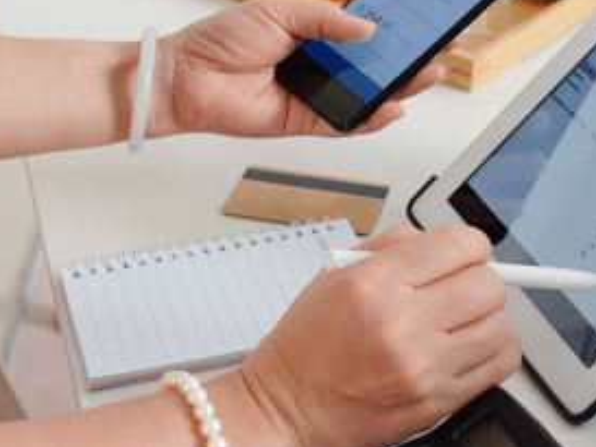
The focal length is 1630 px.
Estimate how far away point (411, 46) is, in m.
0.85
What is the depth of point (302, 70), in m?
0.87
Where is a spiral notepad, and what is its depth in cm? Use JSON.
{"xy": [191, 299], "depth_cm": 77.6}
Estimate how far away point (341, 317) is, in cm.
69.6
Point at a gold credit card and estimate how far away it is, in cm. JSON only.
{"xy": [306, 197], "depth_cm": 85.4}
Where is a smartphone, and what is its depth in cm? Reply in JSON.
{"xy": [415, 9], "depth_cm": 86.2}
